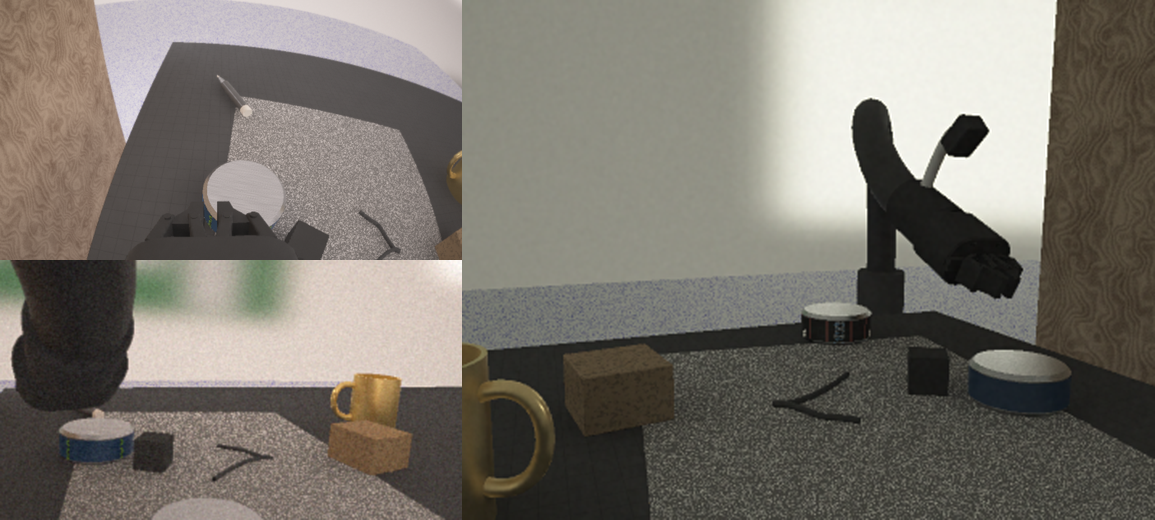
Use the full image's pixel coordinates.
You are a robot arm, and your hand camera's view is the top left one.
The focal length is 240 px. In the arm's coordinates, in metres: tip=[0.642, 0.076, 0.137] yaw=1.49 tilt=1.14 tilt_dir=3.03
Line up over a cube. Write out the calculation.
Cube: at (307, 245)
Going straight down, the gripper lands at: (206, 256)
Gap right in the picture ≈ 0.090 m
Gap up in the picture ≈ -0.006 m (measured in the arm's xy plane; from this camera angle, the point appears above the landing spot)
Picture right, in the arm's axes = (cos(yaw), sin(yaw)) = (cos(1.49), sin(1.49)) = (0.081, 0.997)
Picture up, in the arm's axes = (-sin(yaw), cos(yaw)) = (-0.997, 0.081)
Move = gap right · picture right + gap up · picture up = 0.090 · (0.081, 0.997) + (-0.006) · (-0.997, 0.081) = (0.013, 0.089) m
New position = tip + move = (0.642, 0.076) + (0.013, 0.089) = (0.655, 0.165) m
Distance to move = √(0.013² + 0.089²) = 0.090 m
Lined up before the move (within 0.02 m)? 0.090 ≥ 0.02, so no
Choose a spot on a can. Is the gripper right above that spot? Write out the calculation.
Can: at (244, 191)
Going straight down, the gripper lands at: (206, 256)
Gap right in the picture ≈ 0.037 m
Gap up in the picture ≈ 0.054 m
Picture right, in the arm's axes = (cos(yaw), sin(yaw)) = (cos(1.49), sin(1.49)) = (0.081, 0.997)
Picture up, in the arm's axes = (-sin(yaw), cos(yaw)) = (-0.997, 0.081)
Move = gap right · picture right + gap up · picture up = 0.037 · (0.081, 0.997) + 0.054 · (-0.997, 0.081) = (-0.051, 0.041) m
New position = tip + move = (0.642, 0.076) + (-0.051, 0.041) = (0.591, 0.117) m
Distance to move = √((-0.051)² + 0.041²) = 0.065 m
Lined up (within 0.02 m)? 0.065 ≥ 0.02, so no
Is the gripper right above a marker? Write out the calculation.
Marker: at (235, 97)
Going straight down, the gripper lands at: (206, 256)
Gap right in the picture ≈ 0.049 m
Gap up in the picture ≈ 0.243 m
Picture right, in the arm's axes = (cos(yaw), sin(yaw)) = (cos(1.49), sin(1.49)) = (0.081, 0.997)
Picture up, in the arm's axes = (-sin(yaw), cos(yaw)) = (-0.997, 0.081)
Move = gap right · picture right + gap up · picture up = 0.049 · (0.081, 0.997) + 0.243 · (-0.997, 0.081) = (-0.238, 0.069) m
New position = tip + move = (0.642, 0.076) + (-0.238, 0.069) = (0.404, 0.145) m
Distance to move = √((-0.238)² + 0.069²) = 0.248 m
Lined up (within 0.02 m)? 0.248 ≥ 0.02, so no
